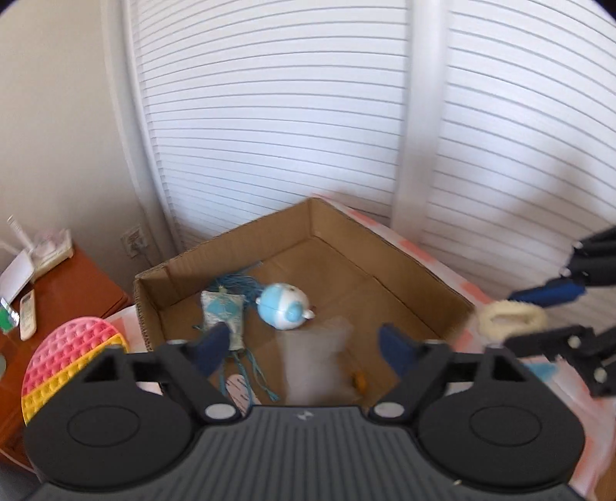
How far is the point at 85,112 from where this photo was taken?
53.1 centimetres

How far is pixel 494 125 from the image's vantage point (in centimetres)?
27.6

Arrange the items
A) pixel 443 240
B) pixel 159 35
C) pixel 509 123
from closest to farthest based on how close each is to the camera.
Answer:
pixel 509 123, pixel 443 240, pixel 159 35

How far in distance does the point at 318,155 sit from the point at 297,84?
0.14m

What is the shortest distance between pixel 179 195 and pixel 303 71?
0.56 m

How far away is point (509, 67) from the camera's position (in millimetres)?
218

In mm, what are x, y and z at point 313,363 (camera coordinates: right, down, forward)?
(8, 97, 252)

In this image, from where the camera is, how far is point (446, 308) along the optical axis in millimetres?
255

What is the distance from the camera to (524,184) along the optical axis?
0.29 m

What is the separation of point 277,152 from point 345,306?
35.1 centimetres

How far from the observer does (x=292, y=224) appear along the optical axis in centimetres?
38.3

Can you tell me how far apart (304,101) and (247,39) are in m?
0.17

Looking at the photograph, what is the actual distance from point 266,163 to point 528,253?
0.51 meters

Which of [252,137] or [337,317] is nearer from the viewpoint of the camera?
[337,317]

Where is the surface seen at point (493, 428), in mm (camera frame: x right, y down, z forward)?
(40, 36, 43)

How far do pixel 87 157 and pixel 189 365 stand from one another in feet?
2.71

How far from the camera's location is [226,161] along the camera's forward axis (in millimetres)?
613

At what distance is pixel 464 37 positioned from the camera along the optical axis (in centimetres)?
22.8

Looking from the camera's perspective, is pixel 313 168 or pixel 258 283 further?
pixel 313 168

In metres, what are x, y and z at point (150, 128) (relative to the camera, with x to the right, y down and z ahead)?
(-0.441, -0.374, 0.678)

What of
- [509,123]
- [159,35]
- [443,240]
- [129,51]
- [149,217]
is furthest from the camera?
[149,217]

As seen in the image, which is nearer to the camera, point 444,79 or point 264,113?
point 444,79

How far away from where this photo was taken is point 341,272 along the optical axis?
0.35m
